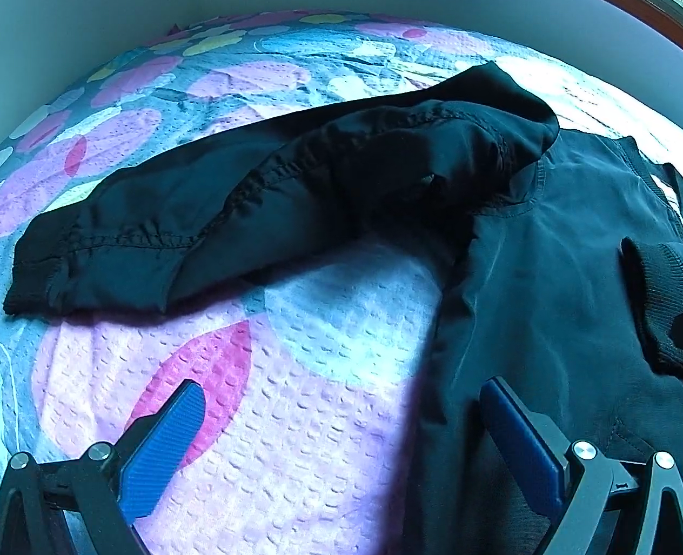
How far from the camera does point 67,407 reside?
10.1 cm

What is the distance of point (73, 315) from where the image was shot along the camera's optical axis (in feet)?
0.418

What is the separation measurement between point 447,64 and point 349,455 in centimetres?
45.3

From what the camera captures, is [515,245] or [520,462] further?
[515,245]

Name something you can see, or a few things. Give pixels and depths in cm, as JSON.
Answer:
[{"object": "floral quilted bedspread", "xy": [288, 477], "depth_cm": 10.2}]

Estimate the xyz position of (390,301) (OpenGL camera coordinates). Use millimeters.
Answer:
(22, -11, -150)

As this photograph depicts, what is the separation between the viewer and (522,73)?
0.362m

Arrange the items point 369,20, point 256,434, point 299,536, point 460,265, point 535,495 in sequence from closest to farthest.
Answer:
point 535,495 → point 299,536 → point 256,434 → point 460,265 → point 369,20

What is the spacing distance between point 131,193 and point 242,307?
0.103m

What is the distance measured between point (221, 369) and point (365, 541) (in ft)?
0.284

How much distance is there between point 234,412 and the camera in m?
0.115

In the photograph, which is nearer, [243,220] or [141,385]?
[141,385]

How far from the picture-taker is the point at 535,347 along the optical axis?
12.3cm

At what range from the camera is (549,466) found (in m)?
0.060

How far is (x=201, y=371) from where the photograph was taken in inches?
4.85

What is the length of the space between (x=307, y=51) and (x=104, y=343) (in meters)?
0.423

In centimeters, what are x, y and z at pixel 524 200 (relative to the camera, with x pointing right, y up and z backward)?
(11.3, 4.8, -18.0)

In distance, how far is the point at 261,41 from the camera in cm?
40.9
